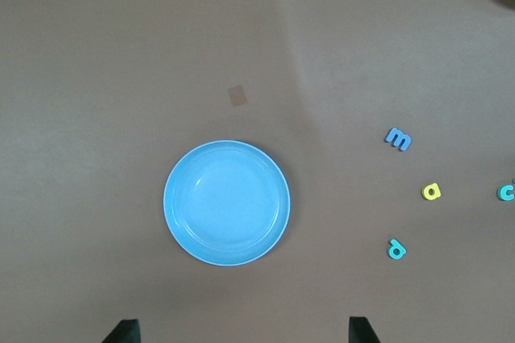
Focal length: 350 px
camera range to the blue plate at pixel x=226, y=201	22.4 in
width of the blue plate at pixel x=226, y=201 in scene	7.7 in
